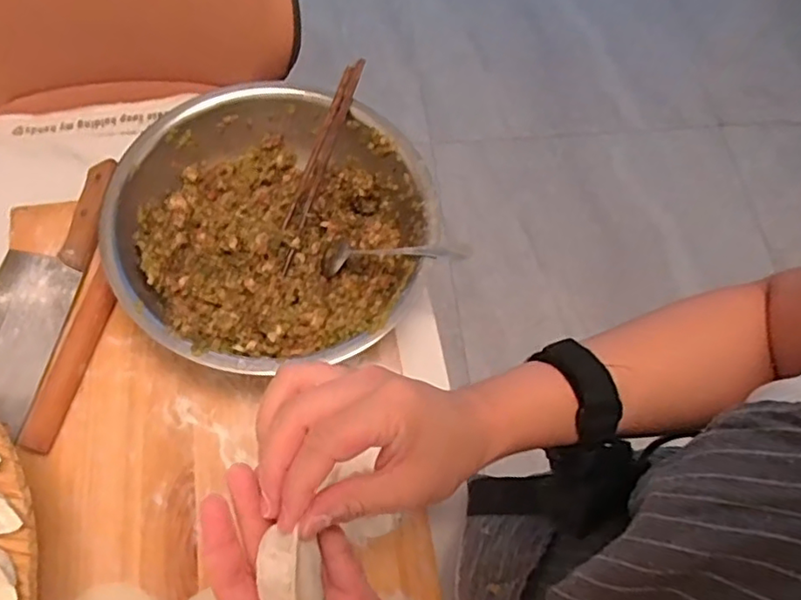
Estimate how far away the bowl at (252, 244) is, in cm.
57.6
